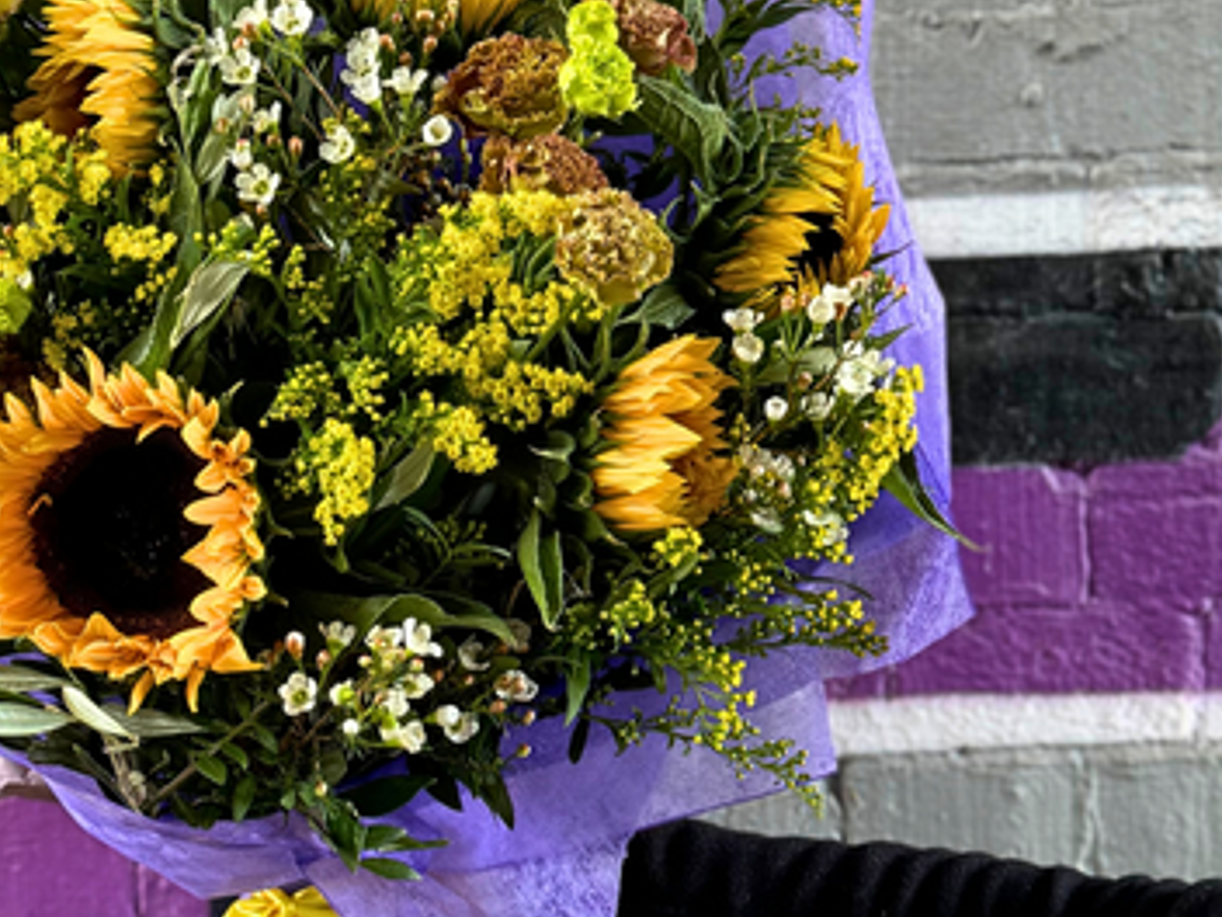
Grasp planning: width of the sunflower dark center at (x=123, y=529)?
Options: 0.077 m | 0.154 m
0.077 m
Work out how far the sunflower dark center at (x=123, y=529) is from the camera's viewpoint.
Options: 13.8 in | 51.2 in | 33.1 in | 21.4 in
33.1 in
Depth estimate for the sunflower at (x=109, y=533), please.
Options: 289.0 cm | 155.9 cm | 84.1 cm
84.1 cm
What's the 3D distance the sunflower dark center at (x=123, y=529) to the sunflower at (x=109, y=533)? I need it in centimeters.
0.6 cm
